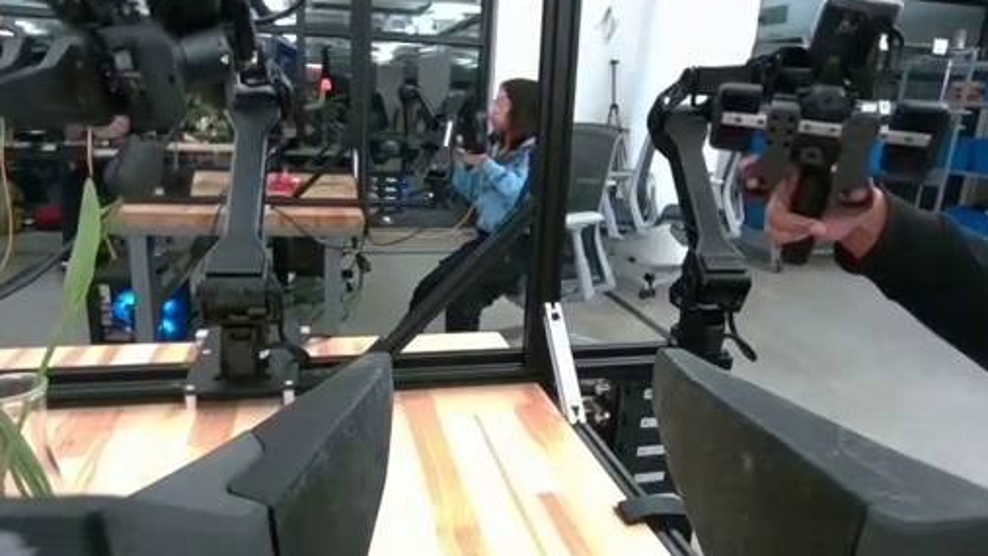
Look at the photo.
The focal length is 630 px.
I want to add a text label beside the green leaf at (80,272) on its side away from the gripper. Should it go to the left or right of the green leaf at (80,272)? left
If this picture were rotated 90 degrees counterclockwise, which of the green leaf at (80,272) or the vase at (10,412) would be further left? the green leaf
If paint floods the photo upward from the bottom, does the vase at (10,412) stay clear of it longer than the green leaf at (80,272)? no
